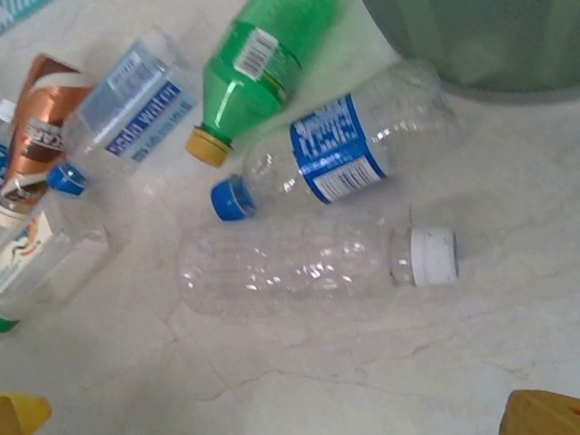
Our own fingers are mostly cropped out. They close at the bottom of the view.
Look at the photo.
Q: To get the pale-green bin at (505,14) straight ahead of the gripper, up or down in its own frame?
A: Up
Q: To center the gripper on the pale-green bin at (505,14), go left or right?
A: Right
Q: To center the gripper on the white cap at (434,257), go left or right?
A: Right
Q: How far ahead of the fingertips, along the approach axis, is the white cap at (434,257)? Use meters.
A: About 0.148 m
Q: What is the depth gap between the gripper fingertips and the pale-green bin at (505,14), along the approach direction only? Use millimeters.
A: About 161 mm
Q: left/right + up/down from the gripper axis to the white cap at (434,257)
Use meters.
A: Right by 0.090 m, then down by 0.044 m
